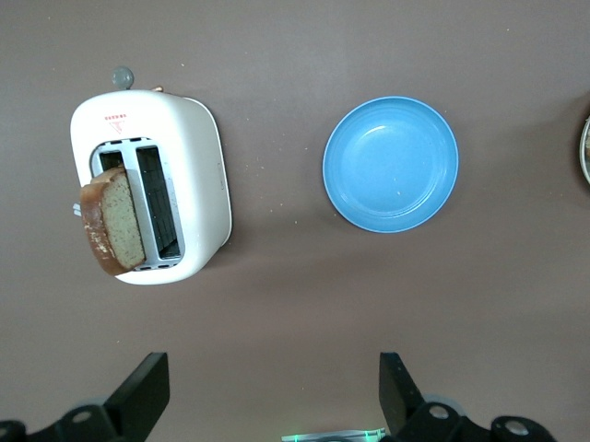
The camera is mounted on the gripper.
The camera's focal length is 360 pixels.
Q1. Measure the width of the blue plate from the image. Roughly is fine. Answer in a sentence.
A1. Side to side, the width of the blue plate is about 197 millimeters.

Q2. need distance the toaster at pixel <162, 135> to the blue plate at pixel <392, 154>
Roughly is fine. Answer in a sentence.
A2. distance from the toaster at pixel <162, 135> to the blue plate at pixel <392, 154> is roughly 325 millimeters

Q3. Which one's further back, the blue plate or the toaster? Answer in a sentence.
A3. Of the blue plate and the toaster, the camera is farther from the blue plate.

